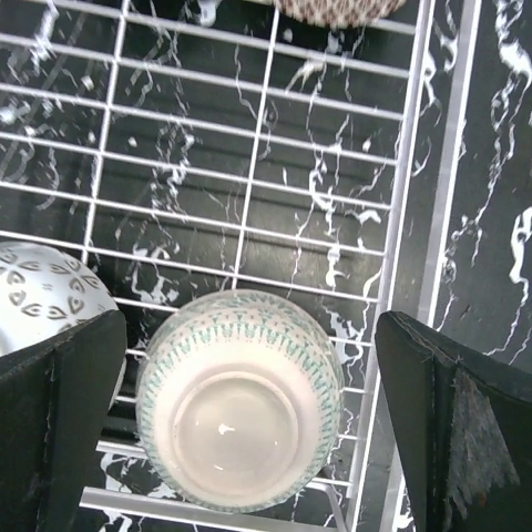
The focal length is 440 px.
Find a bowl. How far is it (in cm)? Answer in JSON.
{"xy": [241, 390], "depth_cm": 18.3}
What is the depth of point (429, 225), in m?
0.29
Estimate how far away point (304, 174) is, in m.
0.29
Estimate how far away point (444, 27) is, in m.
0.30
